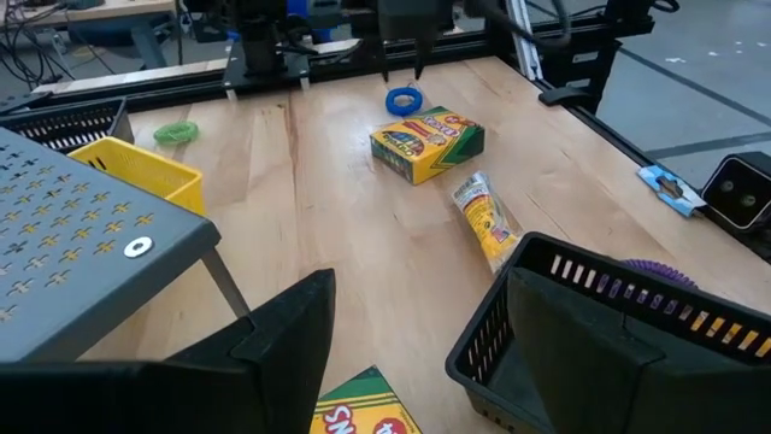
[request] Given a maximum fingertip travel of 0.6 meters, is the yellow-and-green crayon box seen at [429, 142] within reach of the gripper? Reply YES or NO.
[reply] YES
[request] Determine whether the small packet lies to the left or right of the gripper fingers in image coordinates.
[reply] right
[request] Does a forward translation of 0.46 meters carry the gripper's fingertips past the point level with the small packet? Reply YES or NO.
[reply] YES
